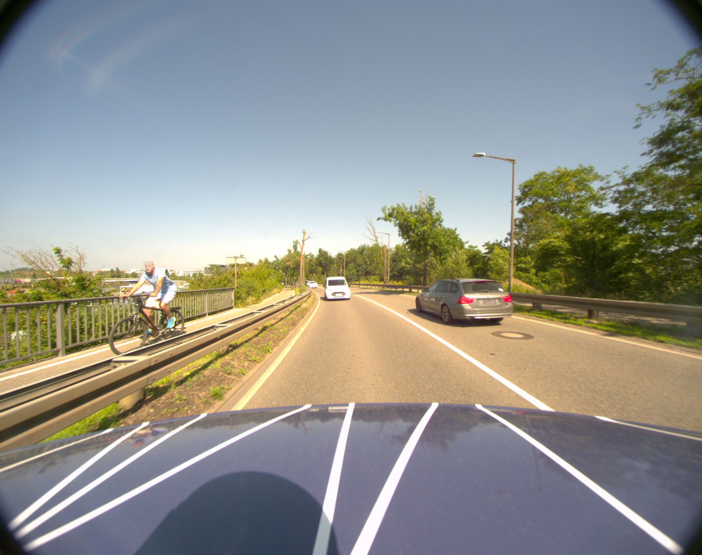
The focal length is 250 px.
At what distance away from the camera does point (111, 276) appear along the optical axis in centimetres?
1084

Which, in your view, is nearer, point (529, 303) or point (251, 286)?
point (529, 303)

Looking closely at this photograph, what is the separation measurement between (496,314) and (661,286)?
7.77 meters

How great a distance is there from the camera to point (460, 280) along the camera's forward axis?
25749 mm

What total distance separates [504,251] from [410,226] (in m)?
13.3

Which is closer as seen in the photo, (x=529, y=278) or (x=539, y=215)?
(x=529, y=278)

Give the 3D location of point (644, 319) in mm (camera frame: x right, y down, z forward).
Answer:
(6322, 849, 5339)

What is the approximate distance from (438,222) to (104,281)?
20420 mm

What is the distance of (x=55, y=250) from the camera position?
30.8 feet

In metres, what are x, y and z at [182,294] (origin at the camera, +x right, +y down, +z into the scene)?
(-22.16, 1.89, 32.15)

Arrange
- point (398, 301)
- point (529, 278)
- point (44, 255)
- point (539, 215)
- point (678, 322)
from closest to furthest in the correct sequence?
point (678, 322), point (44, 255), point (398, 301), point (529, 278), point (539, 215)

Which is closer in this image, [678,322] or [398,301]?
[678,322]

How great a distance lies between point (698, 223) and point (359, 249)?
128 feet

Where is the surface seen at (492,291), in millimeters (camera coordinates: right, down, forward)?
(3305, 278, 5827)

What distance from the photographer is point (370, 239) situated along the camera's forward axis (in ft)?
107

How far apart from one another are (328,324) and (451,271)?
21.7 metres

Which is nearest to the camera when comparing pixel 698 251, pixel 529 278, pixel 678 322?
pixel 678 322

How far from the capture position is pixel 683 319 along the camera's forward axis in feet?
15.5

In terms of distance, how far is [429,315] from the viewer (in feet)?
29.9

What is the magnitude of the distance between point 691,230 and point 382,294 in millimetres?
18511

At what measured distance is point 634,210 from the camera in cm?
943

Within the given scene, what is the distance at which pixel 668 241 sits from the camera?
29.3ft

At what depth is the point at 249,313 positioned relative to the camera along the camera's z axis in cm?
1125
